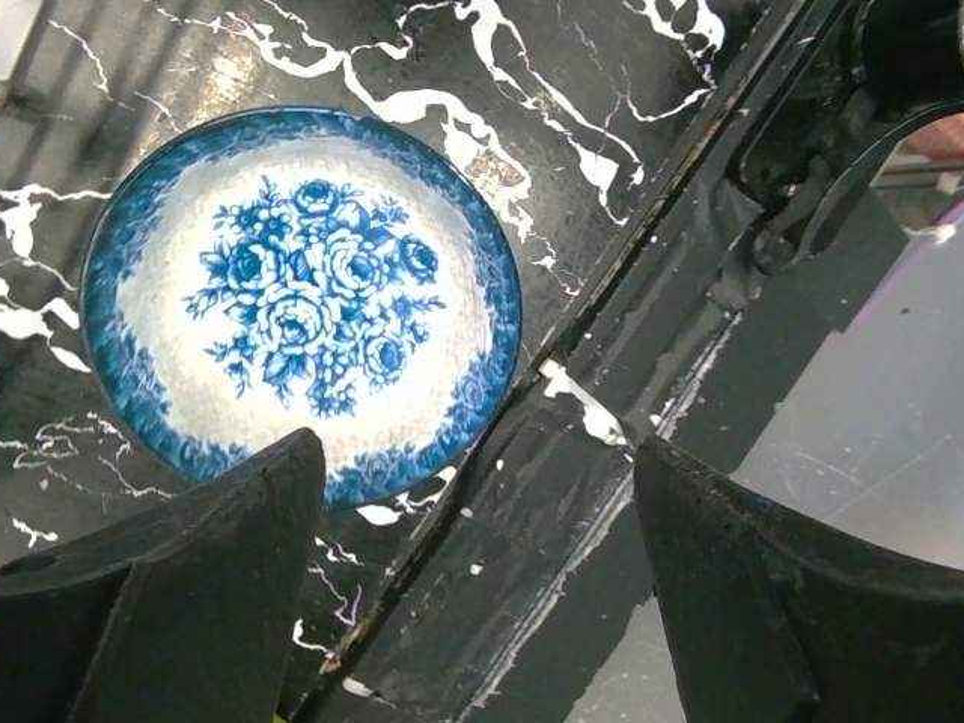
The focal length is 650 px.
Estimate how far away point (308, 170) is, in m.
0.195
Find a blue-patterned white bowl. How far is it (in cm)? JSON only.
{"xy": [300, 286], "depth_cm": 21.9}
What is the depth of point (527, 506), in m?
0.309
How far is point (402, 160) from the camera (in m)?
0.186
